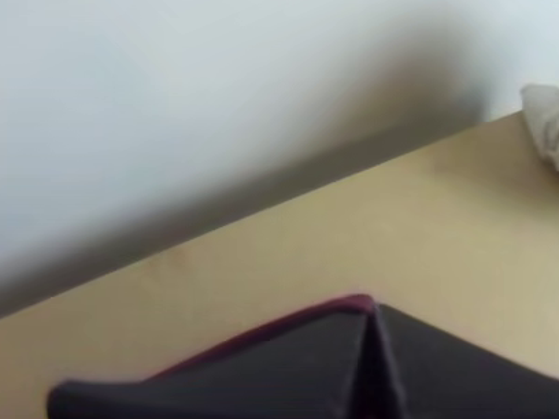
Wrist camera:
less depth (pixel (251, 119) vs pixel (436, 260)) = pixel (436, 260)
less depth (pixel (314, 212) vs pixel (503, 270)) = pixel (503, 270)
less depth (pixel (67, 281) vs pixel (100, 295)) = pixel (100, 295)
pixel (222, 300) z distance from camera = 43 cm
